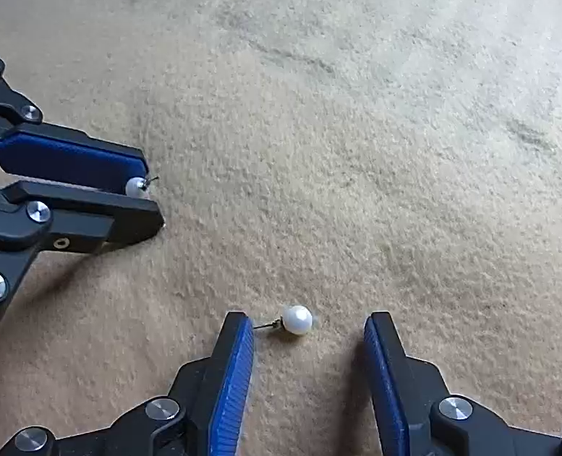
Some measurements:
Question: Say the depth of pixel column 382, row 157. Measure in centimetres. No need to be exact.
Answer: About 15cm.

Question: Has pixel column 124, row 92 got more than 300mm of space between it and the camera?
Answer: No.

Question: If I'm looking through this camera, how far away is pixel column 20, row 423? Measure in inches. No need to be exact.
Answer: Estimated at 5in.

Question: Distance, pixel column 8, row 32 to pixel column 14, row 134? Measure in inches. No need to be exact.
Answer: Around 6in, point to point.

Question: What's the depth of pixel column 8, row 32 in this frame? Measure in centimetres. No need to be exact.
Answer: That's 22cm.

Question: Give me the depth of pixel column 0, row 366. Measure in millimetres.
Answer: Estimated at 134mm.

